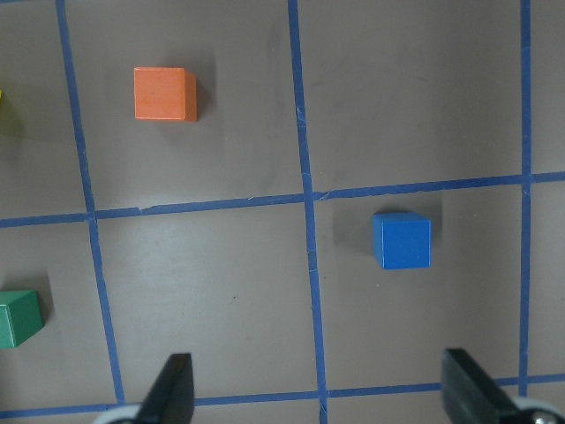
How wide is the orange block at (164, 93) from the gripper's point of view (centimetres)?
That'd be about 6 centimetres.
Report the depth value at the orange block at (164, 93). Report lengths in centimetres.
I'd say 39 centimetres.
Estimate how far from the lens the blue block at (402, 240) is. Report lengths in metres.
Estimated at 0.41 metres.
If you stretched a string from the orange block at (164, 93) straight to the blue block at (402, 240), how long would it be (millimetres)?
272 millimetres or so.
